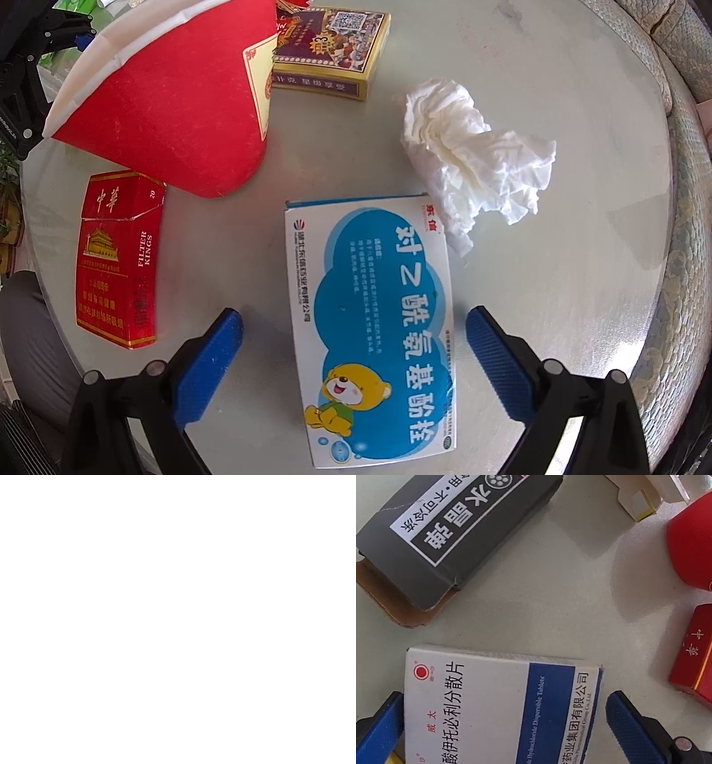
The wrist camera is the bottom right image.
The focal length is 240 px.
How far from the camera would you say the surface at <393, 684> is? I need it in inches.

That's 4.0 inches.

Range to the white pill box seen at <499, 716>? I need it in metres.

It's 0.092 metres away.

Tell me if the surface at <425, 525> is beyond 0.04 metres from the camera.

yes

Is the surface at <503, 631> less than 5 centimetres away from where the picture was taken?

no

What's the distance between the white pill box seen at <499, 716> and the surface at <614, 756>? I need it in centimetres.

Roughly 8.6 centimetres.

